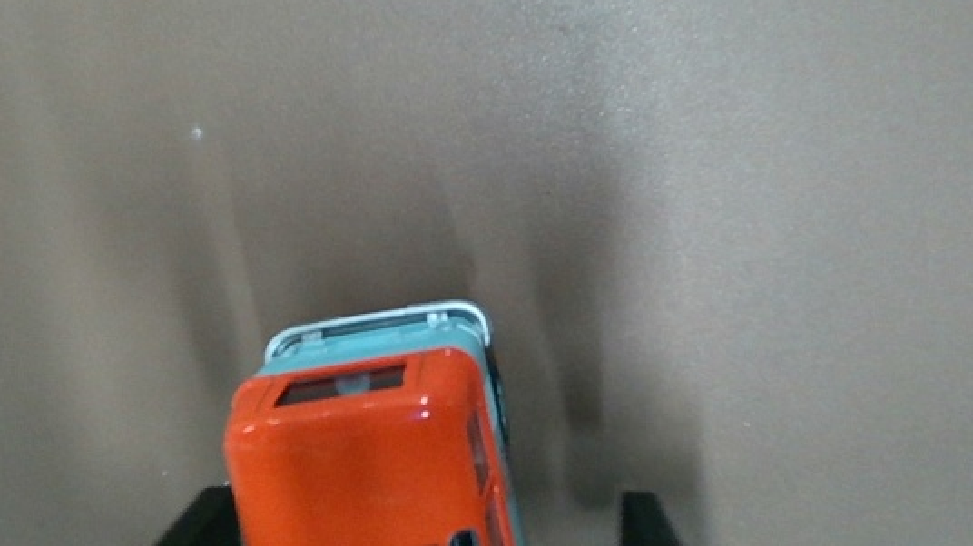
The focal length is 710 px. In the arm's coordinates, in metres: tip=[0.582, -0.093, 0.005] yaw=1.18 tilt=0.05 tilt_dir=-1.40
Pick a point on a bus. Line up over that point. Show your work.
Bus: at (376, 510)
Going straight down, the gripper lands at: (437, 514)
Offset right in the image ≈ -0.006 m
Offset up in the image ≈ 0.025 m
Image right, in the arm's axes = (cos(yaw), sin(yaw)) = (cos(1.18), sin(1.18)) = (0.381, 0.925)
Image up, in the arm's axes = (-sin(yaw), cos(yaw)) = (-0.925, 0.381)
Move = offset right · image right + offset up · image up = -0.006 · (0.381, 0.925) + 0.025 · (-0.925, 0.381) = (-0.025, 0.004) m
New position = tip + move = (0.582, -0.093) + (-0.025, 0.004) = (0.557, -0.089) m
Distance to move = √((-0.025)² + 0.004²) = 0.025 m
Lined up to begin with (within 0.02 m)? 0.025 ≥ 0.02, so no
